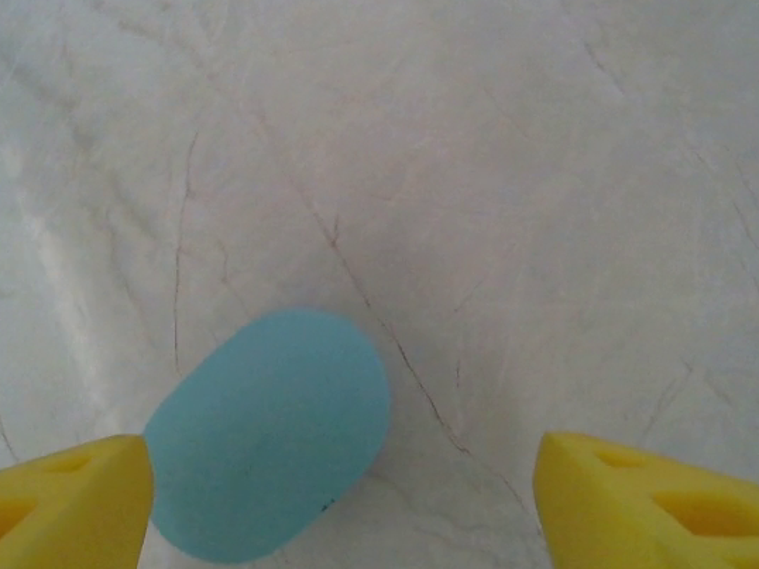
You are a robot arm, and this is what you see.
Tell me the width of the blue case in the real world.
3.9 centimetres
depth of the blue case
11.3 centimetres
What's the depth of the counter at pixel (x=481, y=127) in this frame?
13.9 centimetres
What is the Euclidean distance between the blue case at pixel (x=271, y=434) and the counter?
8.9 centimetres
